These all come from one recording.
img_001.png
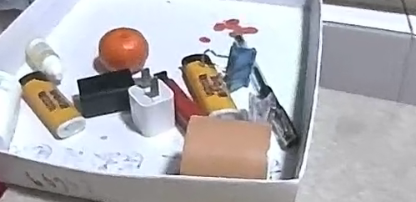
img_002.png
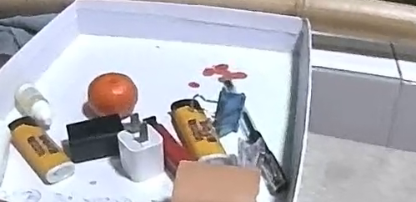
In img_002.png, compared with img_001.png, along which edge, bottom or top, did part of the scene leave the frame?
bottom
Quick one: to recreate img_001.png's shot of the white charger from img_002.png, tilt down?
yes
